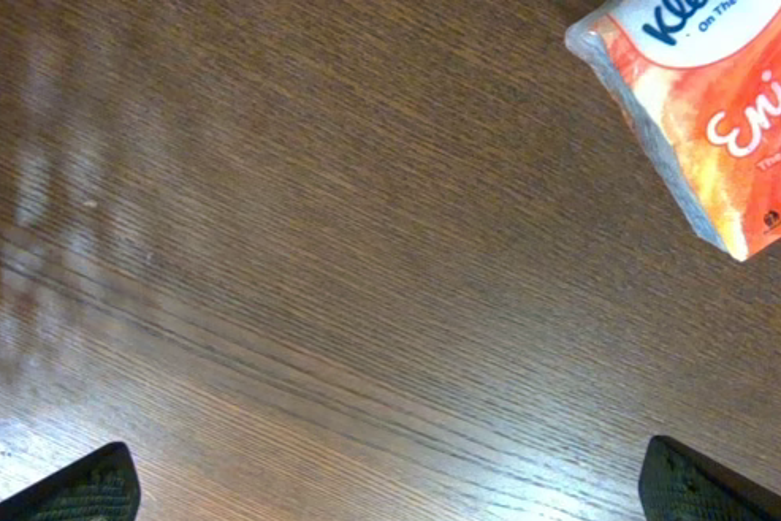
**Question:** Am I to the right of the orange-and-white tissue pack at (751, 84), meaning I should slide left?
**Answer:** no

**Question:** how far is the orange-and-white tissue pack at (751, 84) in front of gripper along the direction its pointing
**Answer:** 5.4 cm

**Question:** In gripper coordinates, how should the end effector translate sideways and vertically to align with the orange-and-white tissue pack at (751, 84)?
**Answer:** 8.2 cm to the right and 6.2 cm up

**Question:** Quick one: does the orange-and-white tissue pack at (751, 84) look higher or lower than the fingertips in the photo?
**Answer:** higher

